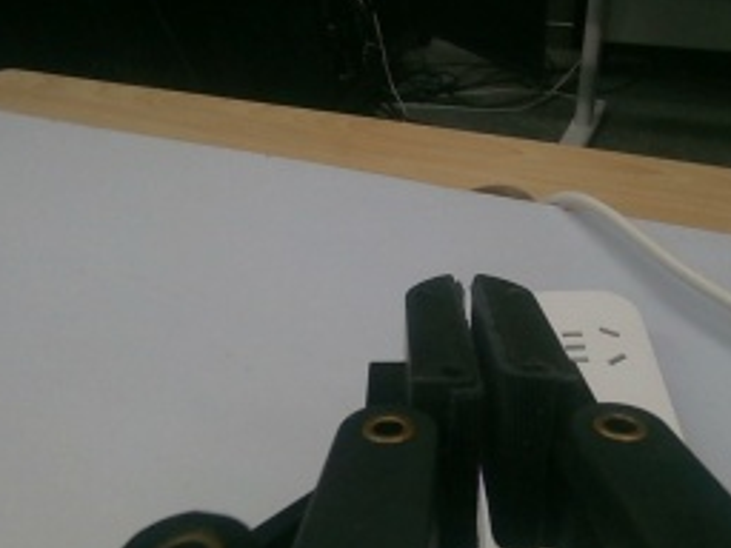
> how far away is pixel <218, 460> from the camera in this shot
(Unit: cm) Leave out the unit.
24.6
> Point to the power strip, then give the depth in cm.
<609, 355>, 22.6 cm
